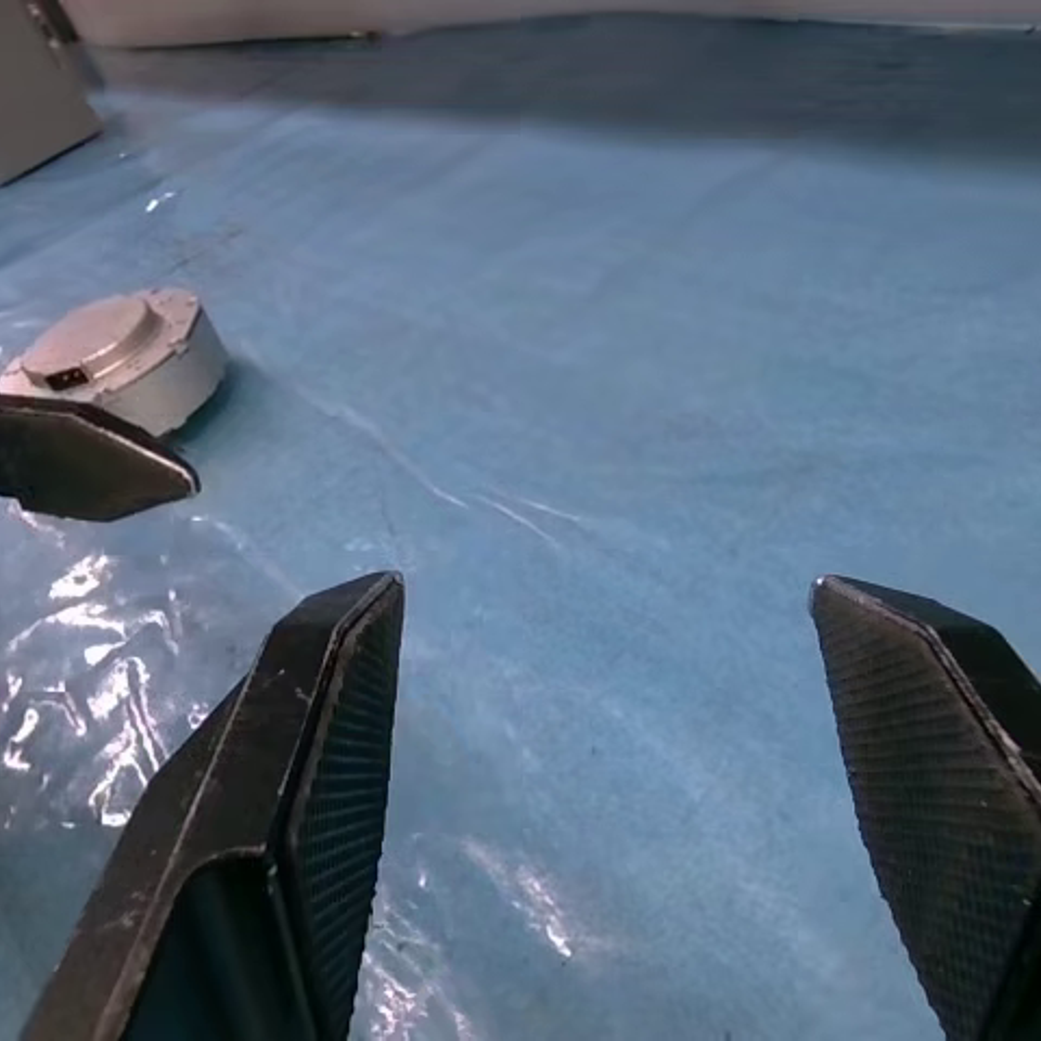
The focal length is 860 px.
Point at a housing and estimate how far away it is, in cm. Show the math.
Pixel: (116, 365)
Endpoints: (49, 328), (222, 376)
Span in the image = sqrt((222 - 49)**2 + (376 - 328)**2) = 180 px
True span ~ 7.3 cm
Depth = focal length * true span / span in the image = 860 * 7.3 / 180 = 34.9 cm
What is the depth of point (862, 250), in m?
0.33
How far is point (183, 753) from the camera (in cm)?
6.9
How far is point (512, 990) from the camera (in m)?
0.17
